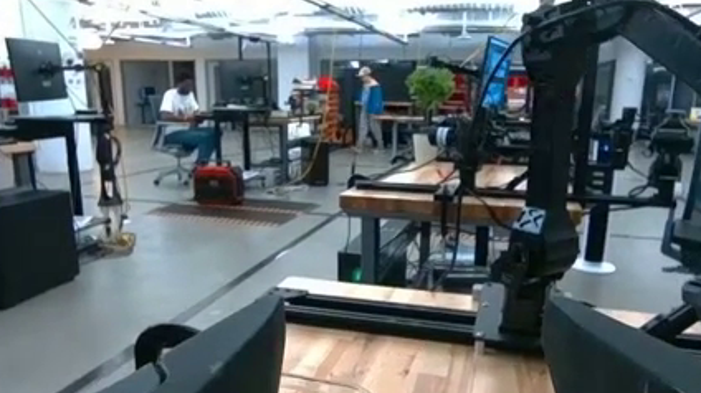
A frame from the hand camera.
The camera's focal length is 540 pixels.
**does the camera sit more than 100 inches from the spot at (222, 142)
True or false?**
True.

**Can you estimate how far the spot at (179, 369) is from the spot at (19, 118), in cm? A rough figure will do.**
425 centimetres.

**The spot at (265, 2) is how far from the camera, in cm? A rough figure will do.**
510 centimetres.

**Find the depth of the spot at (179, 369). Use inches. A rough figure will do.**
3 inches.

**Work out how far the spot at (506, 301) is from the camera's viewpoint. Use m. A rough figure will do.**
0.68 metres.

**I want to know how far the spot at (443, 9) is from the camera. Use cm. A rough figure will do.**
488 centimetres.

